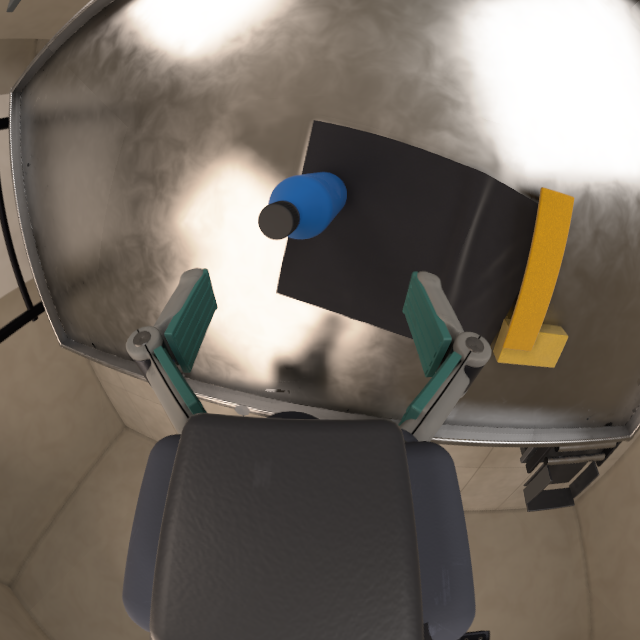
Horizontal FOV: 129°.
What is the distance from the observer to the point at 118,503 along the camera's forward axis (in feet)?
7.201

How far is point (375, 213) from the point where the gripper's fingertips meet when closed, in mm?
306

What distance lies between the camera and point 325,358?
0.550 m

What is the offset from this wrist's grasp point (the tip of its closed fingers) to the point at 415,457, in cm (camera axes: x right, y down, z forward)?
(2.5, 4.4, -8.3)

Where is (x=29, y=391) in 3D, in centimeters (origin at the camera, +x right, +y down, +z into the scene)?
(-299.5, 73.7, 176.7)

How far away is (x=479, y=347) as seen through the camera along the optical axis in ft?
0.298

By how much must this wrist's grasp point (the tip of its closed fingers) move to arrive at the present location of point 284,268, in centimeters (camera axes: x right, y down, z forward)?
(-5.5, -7.2, 33.9)

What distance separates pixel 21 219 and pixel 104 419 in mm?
3325

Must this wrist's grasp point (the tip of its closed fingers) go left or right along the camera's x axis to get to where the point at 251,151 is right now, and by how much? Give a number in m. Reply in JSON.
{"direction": "left", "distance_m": 0.103}

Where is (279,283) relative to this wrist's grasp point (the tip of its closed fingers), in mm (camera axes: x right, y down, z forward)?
(-66, -48, 355)

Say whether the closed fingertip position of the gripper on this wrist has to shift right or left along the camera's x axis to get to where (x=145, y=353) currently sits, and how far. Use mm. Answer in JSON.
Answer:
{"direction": "left", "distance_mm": 56}

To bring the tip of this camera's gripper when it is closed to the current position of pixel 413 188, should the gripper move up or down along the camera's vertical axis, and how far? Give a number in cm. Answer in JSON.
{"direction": "up", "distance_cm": 17.2}

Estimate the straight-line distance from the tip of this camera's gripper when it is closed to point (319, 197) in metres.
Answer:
0.151

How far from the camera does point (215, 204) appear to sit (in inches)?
17.49

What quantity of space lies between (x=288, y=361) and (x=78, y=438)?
3655mm

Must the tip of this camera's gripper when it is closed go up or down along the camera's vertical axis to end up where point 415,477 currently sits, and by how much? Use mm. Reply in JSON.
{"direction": "down", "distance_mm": 47}

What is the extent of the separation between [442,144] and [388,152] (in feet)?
0.259

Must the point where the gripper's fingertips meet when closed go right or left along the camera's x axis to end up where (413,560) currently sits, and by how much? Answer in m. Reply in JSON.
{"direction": "right", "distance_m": 0.016}

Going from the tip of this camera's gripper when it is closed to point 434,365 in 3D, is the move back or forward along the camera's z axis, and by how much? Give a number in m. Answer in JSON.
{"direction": "back", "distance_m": 0.029}

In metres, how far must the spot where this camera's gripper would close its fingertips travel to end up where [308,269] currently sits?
0.337
